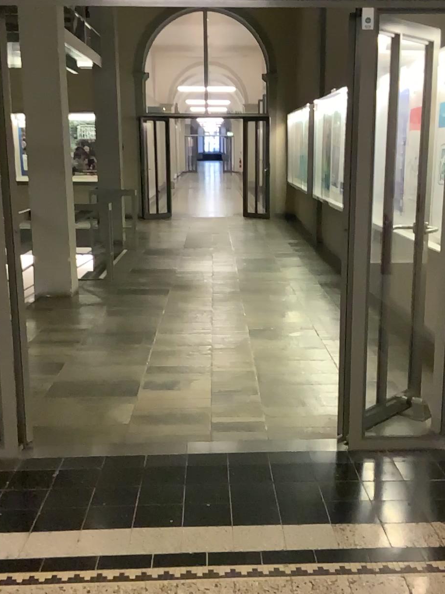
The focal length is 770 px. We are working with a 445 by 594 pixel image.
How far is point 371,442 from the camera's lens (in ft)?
12.8

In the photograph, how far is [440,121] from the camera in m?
4.22

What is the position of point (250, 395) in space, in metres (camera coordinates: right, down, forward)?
(0.17, 0.59, 4.67)

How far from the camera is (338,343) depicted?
4.15m

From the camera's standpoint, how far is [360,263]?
12.8 ft

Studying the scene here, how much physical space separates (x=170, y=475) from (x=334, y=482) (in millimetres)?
760

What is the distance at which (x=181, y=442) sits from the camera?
158 inches

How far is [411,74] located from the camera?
13.9 ft

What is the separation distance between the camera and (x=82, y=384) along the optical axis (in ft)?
15.9

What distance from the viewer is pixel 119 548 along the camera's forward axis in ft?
9.41

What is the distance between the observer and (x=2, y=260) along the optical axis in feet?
12.1

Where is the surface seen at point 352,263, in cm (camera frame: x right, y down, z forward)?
(67, -17, 393)

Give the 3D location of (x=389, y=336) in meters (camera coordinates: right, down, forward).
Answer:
(0.93, 0.22, 4.30)
